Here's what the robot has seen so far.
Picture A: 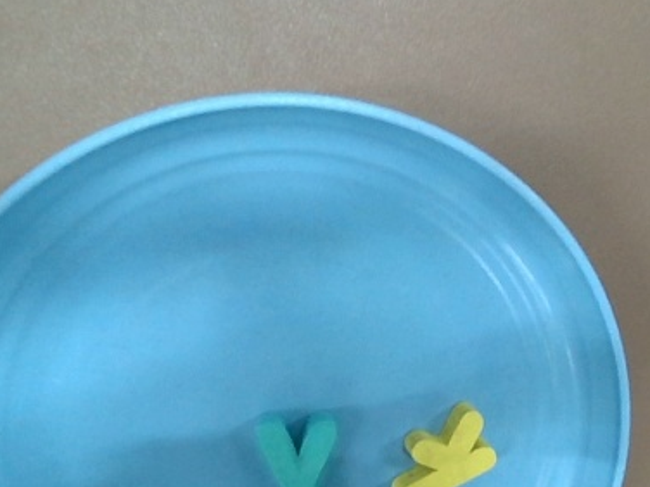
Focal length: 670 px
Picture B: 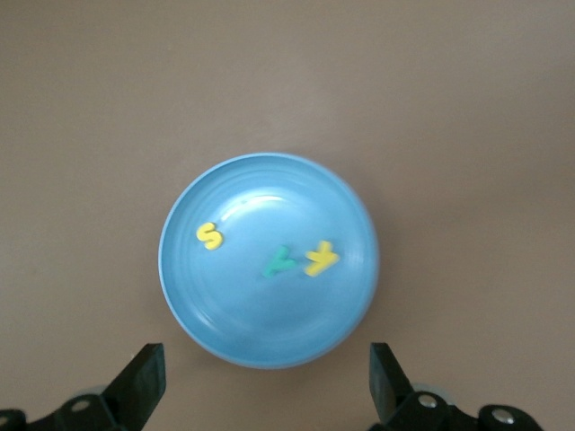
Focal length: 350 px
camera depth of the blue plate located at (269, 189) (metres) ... 0.33
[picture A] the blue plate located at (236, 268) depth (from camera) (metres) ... 0.18
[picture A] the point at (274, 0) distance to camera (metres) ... 0.18
